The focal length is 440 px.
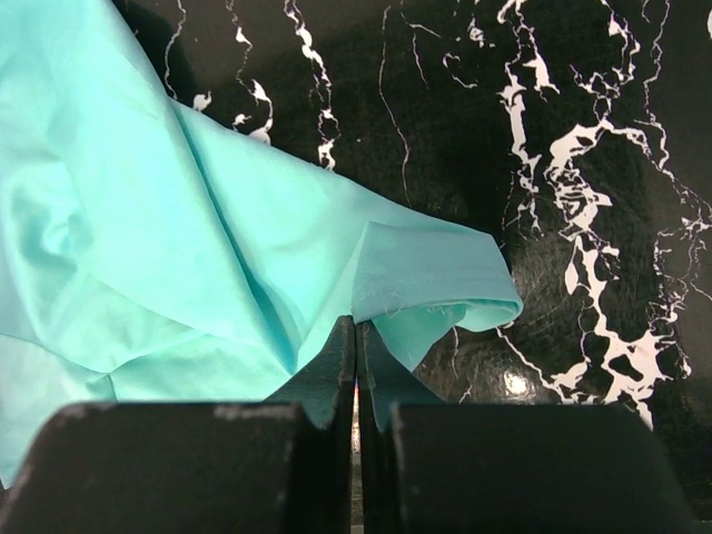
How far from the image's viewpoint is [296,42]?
0.248 metres

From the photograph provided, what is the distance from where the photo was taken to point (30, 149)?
28.5 centimetres

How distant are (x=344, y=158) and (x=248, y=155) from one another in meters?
0.055

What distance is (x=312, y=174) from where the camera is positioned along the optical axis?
0.246 meters

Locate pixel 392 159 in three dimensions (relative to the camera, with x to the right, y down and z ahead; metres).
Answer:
(0.018, -0.062, 0.243)

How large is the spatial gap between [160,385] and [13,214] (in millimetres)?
147

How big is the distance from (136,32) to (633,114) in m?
0.292

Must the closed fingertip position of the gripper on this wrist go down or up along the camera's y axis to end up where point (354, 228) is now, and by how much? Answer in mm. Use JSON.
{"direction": "up", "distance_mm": 43}

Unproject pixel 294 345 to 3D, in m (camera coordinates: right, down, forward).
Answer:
(-0.039, 0.044, 0.259)

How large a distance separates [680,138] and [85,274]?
34.9 cm

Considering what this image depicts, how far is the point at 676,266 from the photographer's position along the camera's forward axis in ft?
0.698

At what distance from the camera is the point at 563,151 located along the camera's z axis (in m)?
0.219

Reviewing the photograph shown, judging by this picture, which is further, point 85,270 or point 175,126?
point 85,270

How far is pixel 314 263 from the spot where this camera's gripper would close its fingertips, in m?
0.104

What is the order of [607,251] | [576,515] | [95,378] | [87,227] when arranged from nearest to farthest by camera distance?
[576,515] → [607,251] → [87,227] → [95,378]

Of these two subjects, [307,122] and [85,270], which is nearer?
[307,122]

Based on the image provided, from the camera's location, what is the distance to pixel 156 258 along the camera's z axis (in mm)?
257

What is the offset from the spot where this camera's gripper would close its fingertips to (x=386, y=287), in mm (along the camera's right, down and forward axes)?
(11, -14, 8)

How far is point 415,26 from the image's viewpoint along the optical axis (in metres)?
0.229

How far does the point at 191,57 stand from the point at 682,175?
0.915 feet

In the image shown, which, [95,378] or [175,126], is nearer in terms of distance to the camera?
[175,126]

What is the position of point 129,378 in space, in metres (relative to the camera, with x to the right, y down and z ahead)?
(-0.155, 0.072, 0.289)

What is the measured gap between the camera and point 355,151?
9.75 inches

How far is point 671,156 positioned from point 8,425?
451 mm

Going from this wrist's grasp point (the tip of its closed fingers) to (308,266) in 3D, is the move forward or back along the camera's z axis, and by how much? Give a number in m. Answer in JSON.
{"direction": "forward", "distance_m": 0.099}

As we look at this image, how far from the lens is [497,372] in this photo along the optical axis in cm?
24.4

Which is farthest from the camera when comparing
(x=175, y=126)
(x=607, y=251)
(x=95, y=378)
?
(x=95, y=378)
